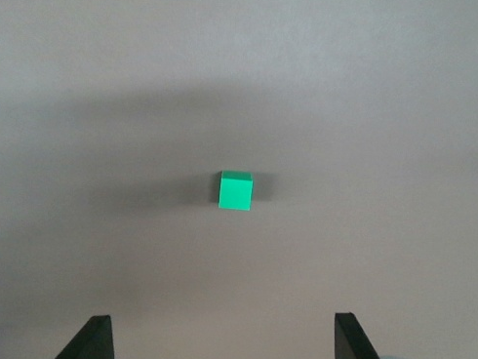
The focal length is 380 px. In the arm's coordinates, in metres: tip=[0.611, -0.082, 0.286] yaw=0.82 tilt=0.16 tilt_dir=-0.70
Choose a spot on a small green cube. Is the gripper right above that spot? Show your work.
Small green cube: at (237, 184)
Going straight down, the gripper lands at: (235, 163)
Offset right in the picture: about 0.003 m
Offset up in the picture: about -0.019 m
Picture right, in the arm's axes = (cos(yaw), sin(yaw)) = (cos(0.82), sin(0.82)) = (0.682, 0.731)
Picture up, in the arm's axes = (-sin(yaw), cos(yaw)) = (-0.731, 0.682)
Move = offset right * picture right + offset up * picture up = 0.003 * (0.682, 0.731) + (-0.019) * (-0.731, 0.682) = (0.016, -0.011) m
Target = tip + move = (0.611, -0.082) + (0.016, -0.011) = (0.627, -0.093) m
Length of the move = sqrt(0.016^2 + (-0.011)^2) = 0.019 m
Lined up (within 0.02 m)? 0.019 < 0.02, so yes
